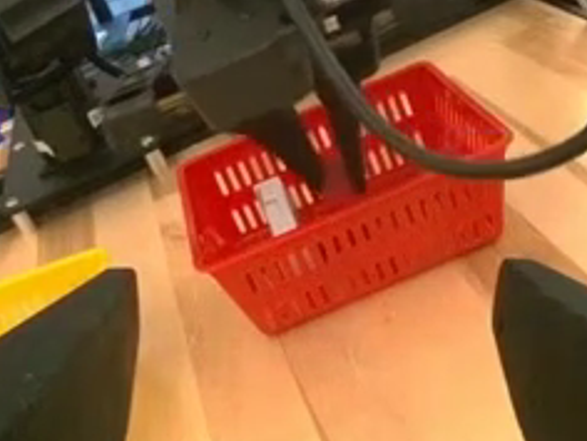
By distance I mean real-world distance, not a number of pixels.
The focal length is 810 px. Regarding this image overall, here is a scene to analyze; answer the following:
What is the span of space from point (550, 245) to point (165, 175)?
0.953 ft

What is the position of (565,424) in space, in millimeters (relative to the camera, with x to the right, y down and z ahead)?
(29, 22, 91)

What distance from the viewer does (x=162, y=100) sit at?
0.587 m

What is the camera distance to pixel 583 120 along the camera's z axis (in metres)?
0.454

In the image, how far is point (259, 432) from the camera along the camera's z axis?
349 millimetres

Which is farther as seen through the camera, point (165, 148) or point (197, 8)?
point (165, 148)

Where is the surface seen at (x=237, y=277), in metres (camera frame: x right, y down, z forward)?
(-0.026, 0.025, 0.366)

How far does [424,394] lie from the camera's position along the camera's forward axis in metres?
0.336

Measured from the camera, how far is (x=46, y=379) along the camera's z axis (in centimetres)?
7.2

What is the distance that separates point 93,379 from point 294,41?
0.230 m

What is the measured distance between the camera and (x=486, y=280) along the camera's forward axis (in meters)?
0.376

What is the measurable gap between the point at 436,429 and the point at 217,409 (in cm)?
10.2

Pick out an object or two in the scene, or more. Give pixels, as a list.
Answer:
- red basket [349,195]

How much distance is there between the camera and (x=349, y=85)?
0.961ft

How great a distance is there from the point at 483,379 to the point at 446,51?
32.0 centimetres

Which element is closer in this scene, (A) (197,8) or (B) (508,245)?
(A) (197,8)

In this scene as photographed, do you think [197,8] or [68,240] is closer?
[197,8]

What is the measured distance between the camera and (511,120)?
1.581ft
